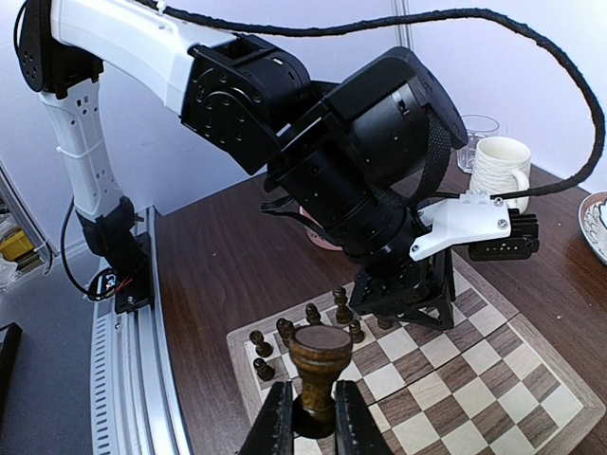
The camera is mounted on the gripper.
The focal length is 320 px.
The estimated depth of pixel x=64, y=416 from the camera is 0.283 m.
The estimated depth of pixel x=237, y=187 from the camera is 0.662 m.
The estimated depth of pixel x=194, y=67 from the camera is 0.172 m.
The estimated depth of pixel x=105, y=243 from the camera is 0.413 m.
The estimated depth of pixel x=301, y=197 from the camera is 0.213 m.
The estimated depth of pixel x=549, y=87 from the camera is 0.443 m.
